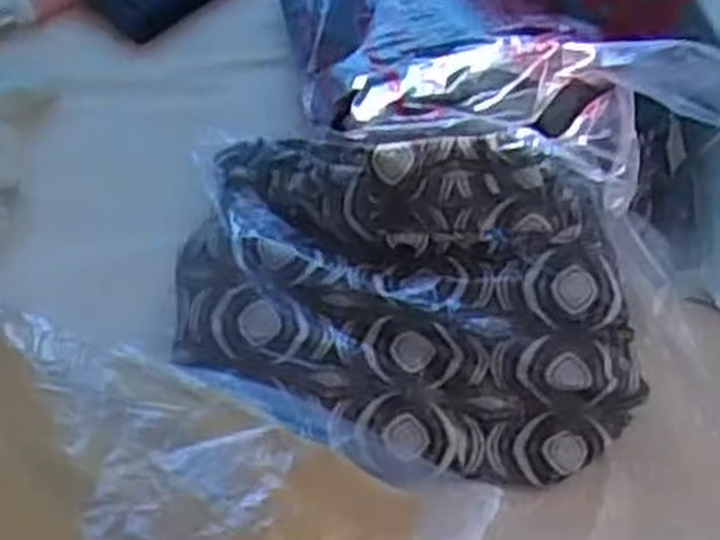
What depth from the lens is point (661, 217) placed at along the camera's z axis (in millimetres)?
621

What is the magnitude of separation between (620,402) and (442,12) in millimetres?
319

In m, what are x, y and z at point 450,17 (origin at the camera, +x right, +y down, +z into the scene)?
(0.066, -0.185, 0.718)

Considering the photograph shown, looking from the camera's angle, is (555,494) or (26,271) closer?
(555,494)

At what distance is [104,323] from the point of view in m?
0.663

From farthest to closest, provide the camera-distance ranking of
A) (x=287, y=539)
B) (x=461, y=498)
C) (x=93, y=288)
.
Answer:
(x=93, y=288)
(x=461, y=498)
(x=287, y=539)

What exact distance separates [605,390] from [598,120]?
0.547 ft

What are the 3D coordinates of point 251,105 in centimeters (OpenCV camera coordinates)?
(-8.4, -12.8, 77.2)

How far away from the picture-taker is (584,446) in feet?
1.927

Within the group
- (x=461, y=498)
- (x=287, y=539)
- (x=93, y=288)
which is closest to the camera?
(x=287, y=539)

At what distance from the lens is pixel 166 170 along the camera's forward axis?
738 mm

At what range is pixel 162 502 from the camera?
0.522 m

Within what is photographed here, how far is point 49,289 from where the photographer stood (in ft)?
2.237

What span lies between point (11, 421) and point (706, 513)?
40.1 centimetres

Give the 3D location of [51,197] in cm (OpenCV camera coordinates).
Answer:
(-22.2, -5.2, 72.3)

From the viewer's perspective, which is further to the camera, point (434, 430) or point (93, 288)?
point (93, 288)

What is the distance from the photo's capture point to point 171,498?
52.5 cm

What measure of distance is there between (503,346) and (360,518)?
0.437 feet

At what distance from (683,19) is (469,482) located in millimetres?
336

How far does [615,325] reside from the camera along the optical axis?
22.89 inches

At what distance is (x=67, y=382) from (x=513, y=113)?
0.310 meters

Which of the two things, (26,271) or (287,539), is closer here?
(287,539)

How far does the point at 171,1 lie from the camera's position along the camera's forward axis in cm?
85.4
